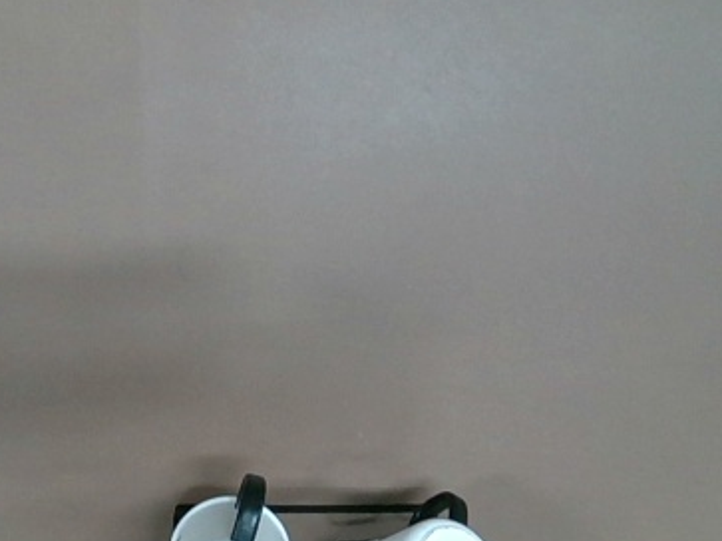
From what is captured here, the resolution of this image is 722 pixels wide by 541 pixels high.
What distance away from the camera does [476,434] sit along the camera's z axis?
66.7 cm

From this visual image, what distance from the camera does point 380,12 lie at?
0.601 meters

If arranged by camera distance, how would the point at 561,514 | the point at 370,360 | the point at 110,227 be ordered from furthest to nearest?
the point at 561,514
the point at 370,360
the point at 110,227

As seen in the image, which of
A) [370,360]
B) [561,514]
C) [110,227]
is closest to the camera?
[110,227]

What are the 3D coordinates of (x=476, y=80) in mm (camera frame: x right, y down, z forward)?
(88, -147, 619)

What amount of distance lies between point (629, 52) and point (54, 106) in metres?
0.449

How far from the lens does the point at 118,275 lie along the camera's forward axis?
60.8 centimetres

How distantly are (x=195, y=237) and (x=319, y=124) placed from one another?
0.133 meters

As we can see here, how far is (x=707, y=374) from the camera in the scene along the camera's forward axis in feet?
2.240

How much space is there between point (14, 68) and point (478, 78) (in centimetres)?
36.0

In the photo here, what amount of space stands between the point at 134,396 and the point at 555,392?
0.355 meters

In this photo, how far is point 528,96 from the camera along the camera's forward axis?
2.054ft

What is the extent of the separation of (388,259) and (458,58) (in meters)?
0.165

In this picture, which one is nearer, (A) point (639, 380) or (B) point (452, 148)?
(B) point (452, 148)

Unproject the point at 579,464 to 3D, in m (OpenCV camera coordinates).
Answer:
(0.186, 0.167, 0.683)

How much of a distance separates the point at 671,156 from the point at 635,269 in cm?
9.4

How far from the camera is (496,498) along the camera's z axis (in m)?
0.679

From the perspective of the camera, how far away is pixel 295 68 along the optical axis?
60.0 centimetres

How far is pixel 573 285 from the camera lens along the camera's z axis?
656mm

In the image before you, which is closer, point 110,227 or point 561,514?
point 110,227

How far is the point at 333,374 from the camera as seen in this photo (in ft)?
2.111

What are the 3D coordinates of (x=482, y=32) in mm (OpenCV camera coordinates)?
(91, -183, 613)

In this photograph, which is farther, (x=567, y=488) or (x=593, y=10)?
(x=567, y=488)
